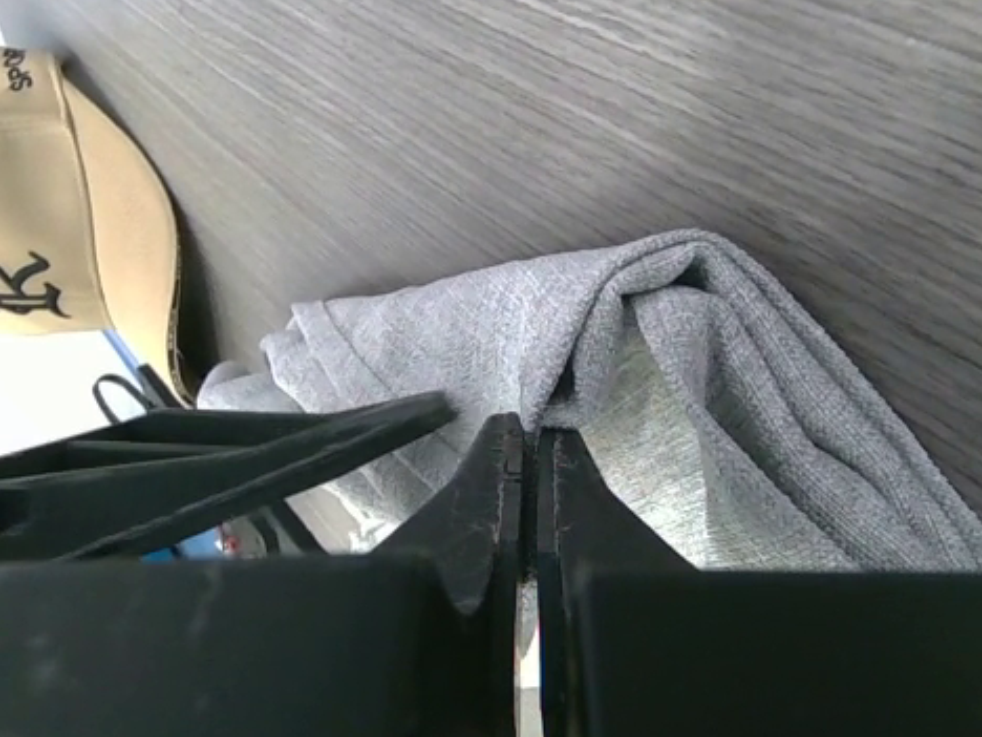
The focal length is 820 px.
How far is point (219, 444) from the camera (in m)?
0.183
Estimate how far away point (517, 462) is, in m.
0.114
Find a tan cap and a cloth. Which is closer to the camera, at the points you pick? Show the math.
Tan cap: at (26, 213), depth ≈ 42.2 cm
Cloth: at (720, 408), depth ≈ 13.9 cm
Depths: 13.9 < 42.2
Answer: cloth
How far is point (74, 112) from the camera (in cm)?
42.1
